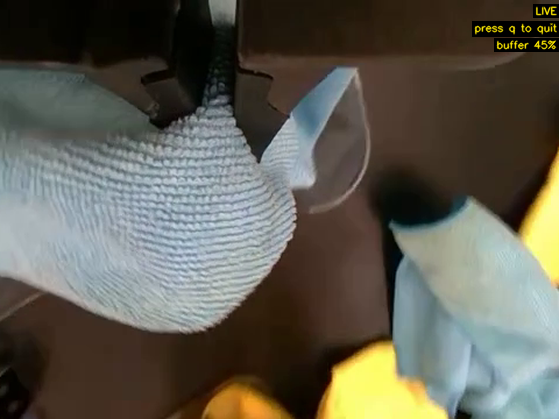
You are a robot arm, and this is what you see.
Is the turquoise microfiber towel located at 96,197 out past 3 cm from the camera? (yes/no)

Yes

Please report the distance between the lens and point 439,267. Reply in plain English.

In this image, the depth of point 439,267 is roughly 26.1 cm.

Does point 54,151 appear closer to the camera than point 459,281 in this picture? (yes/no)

Yes

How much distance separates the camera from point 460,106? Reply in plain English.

In camera coordinates, point 460,106 has a depth of 27.8 cm.

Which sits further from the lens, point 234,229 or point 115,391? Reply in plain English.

Looking at point 115,391 and point 234,229, the one further back is point 115,391.

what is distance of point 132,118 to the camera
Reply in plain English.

Along the camera's viewing axis, point 132,118 is 8.1 cm out.

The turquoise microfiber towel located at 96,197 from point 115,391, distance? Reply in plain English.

The distance separating the turquoise microfiber towel located at 96,197 and point 115,391 is roughly 32.1 cm.

